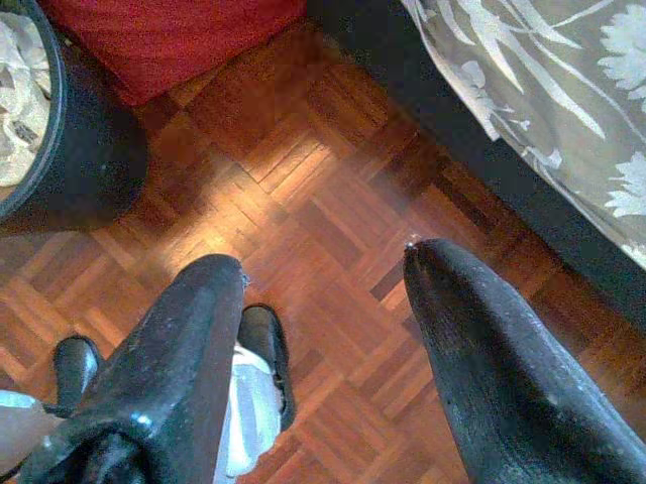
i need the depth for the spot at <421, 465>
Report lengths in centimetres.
65.4
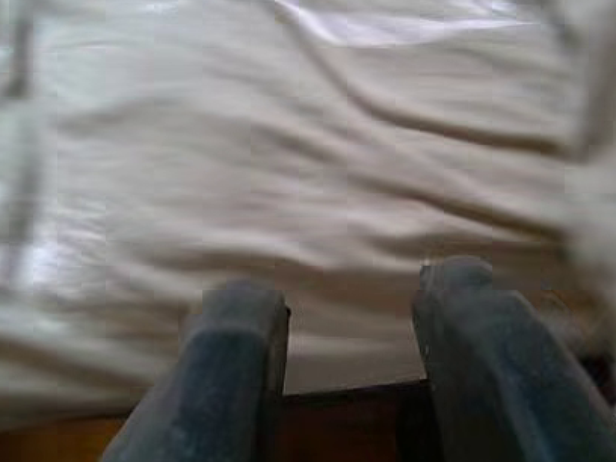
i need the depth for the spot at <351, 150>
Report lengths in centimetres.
29.0
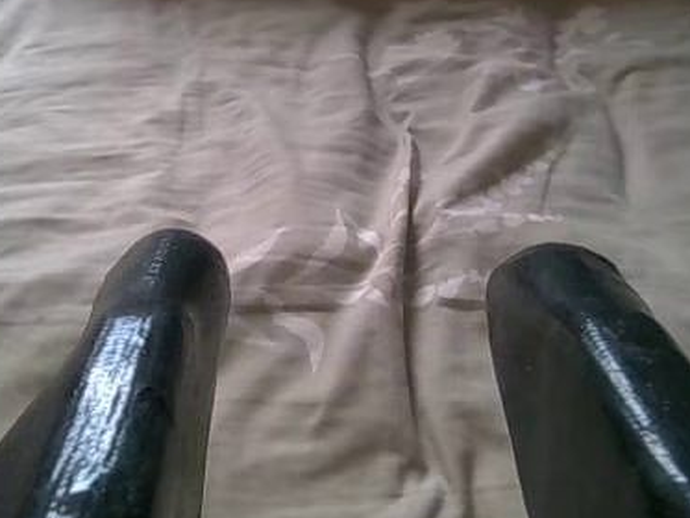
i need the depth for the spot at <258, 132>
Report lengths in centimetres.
48.1
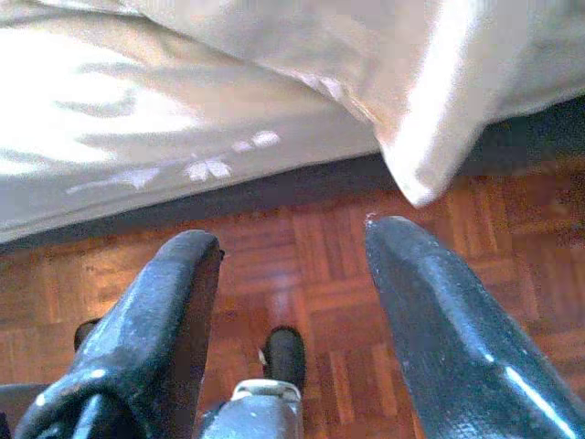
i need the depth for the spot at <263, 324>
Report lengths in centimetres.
69.1
